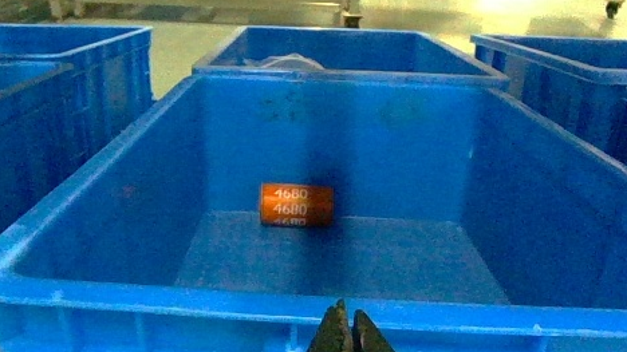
**Find the distance between the small orange label at <287, 204> and the camera.
(A) 265 millimetres
(B) 56 millimetres
(C) 574 millimetres
(D) 122 millimetres**
C

**Determine the length of the small orange label at <287, 204>.
(A) 193 millimetres
(B) 77 millimetres
(C) 122 millimetres**
B

**Planning a pinch grasp on the small orange label at <287, 204>: how wide is it?
(A) 31 millimetres
(B) 45 millimetres**
B

